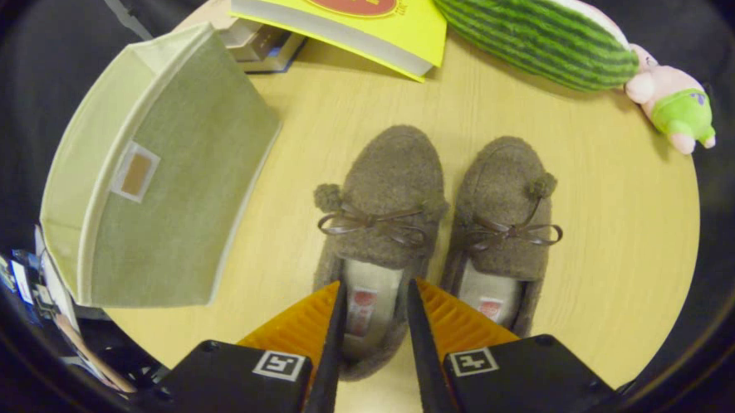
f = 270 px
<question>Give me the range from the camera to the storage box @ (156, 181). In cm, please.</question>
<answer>14.1 cm</answer>
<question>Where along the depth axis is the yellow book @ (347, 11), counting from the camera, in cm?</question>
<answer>21.7 cm</answer>
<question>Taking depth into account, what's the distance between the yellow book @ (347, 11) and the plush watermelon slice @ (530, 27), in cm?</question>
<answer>21.0 cm</answer>
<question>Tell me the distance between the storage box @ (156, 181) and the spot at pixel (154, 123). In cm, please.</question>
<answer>4.5 cm</answer>
